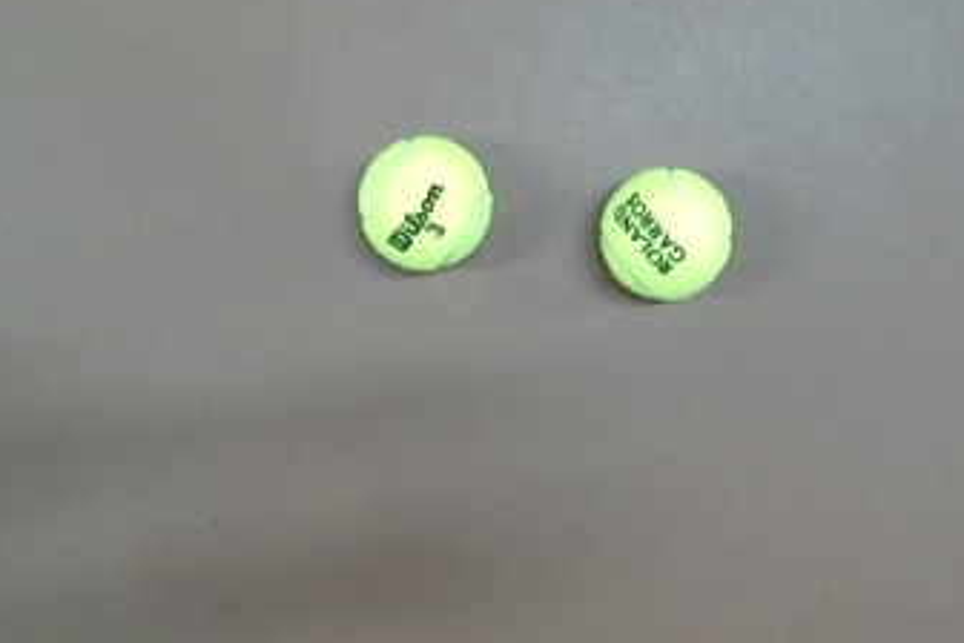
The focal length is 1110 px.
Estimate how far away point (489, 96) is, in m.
0.600
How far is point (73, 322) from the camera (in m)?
0.620
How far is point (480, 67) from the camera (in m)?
0.597
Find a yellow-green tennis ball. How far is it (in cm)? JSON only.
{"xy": [664, 216], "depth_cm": 55.1}
